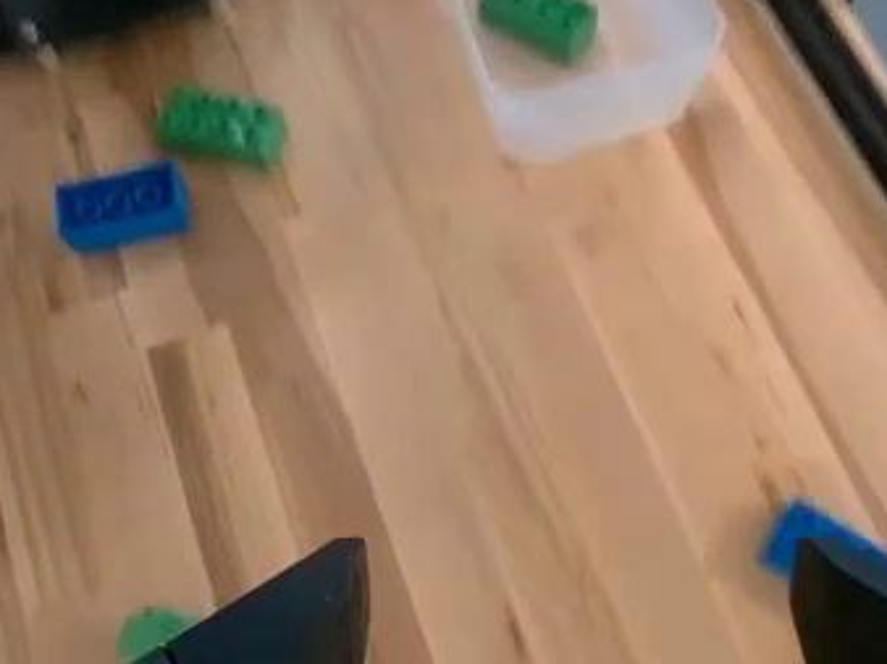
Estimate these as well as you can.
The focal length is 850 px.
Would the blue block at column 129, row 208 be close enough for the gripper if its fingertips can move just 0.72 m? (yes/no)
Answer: Yes
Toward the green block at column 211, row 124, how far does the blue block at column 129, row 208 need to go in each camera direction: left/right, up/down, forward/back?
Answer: Right by 0.039 m / up by 0.051 m / forward by 0.015 m
